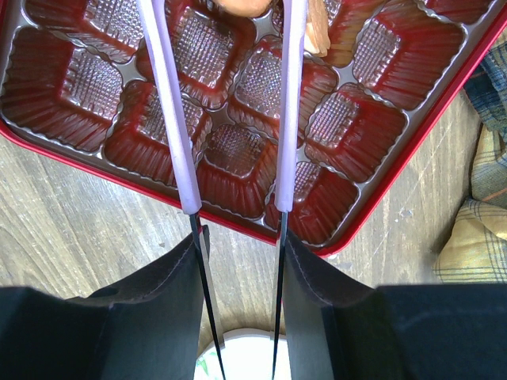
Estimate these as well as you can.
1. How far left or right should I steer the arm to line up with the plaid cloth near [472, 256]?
Right 6.4 in.
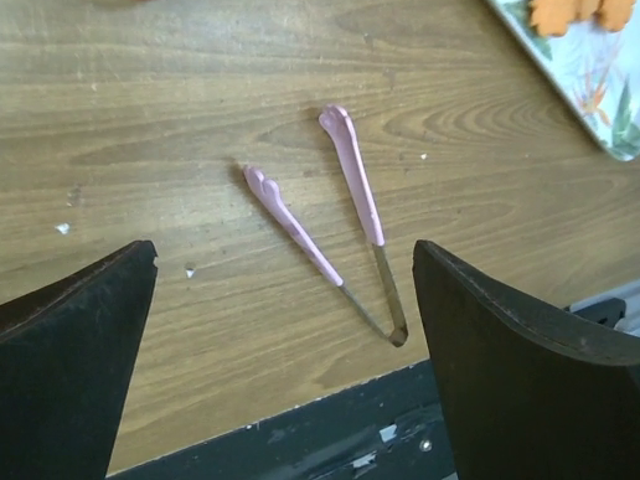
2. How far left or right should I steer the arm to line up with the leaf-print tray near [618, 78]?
Right 11.7 in.
